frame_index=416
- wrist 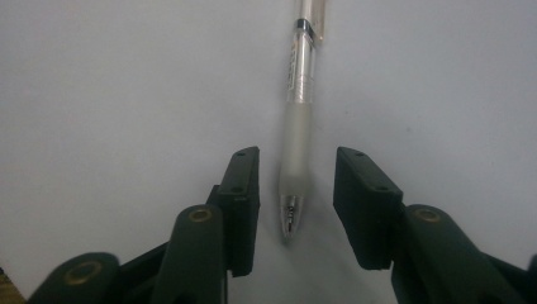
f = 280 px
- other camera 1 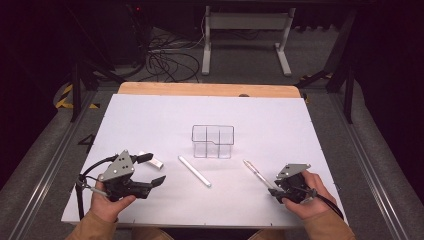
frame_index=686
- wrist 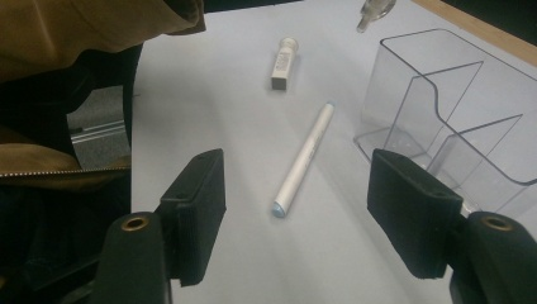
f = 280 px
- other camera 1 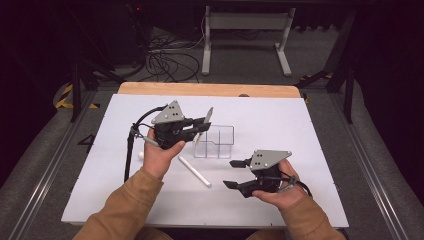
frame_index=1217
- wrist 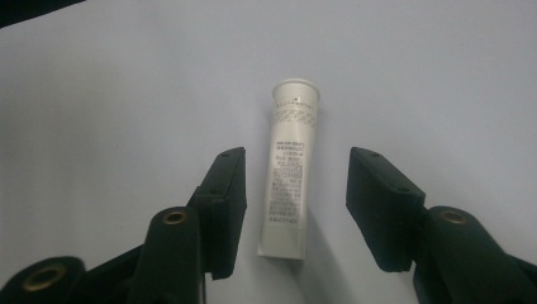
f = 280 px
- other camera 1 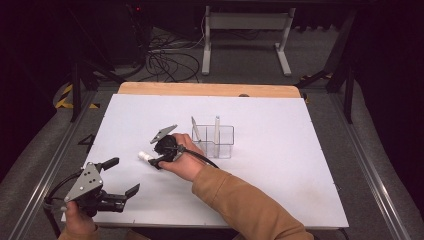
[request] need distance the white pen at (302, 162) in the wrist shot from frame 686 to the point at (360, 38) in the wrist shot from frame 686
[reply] 27.6 cm
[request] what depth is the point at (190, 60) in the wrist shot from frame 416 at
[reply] 13.1 cm
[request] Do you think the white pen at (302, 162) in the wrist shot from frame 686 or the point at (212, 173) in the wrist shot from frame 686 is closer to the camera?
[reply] The point at (212, 173) in the wrist shot from frame 686
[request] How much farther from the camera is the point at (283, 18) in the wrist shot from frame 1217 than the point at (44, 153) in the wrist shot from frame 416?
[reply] 9.3 cm
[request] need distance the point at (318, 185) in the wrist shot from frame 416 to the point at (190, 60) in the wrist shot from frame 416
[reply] 8.4 cm
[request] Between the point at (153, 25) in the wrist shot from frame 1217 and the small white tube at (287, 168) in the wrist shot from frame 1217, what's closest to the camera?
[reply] The small white tube at (287, 168) in the wrist shot from frame 1217
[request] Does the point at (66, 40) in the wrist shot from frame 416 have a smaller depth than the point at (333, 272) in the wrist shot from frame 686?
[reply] Yep
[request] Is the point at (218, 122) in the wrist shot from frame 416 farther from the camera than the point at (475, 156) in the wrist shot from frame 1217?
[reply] Nope
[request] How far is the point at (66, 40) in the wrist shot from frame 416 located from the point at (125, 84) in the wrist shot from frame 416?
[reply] 3.7 cm
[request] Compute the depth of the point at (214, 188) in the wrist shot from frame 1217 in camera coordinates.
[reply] 7.6 cm
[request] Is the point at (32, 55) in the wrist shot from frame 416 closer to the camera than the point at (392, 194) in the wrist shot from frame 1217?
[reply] Nope
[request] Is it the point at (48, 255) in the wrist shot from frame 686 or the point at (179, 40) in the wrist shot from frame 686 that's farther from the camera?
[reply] The point at (179, 40) in the wrist shot from frame 686
